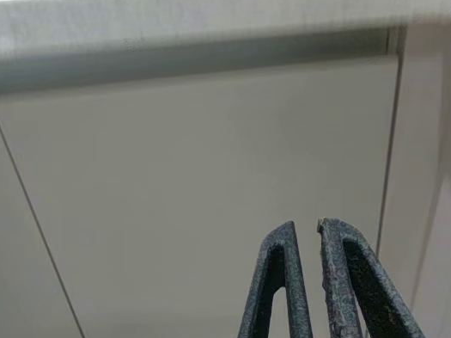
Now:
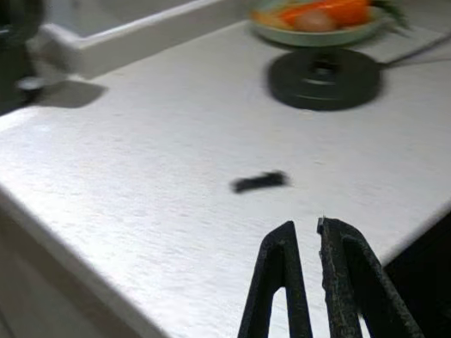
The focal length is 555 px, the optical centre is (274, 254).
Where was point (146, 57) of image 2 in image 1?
out of view
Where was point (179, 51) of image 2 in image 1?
out of view
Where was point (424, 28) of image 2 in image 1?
out of view
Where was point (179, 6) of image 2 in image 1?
out of view
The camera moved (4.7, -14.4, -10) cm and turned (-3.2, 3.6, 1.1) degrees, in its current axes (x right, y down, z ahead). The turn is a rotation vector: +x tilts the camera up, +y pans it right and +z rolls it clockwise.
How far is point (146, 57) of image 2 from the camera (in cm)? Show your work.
Match in image 1: out of view, so can't triangulate
Depth by eye ≈ 70.9 cm
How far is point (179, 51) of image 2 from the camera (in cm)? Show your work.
Match in image 1: out of view, so can't triangulate
Depth by eye ≈ 71.9 cm
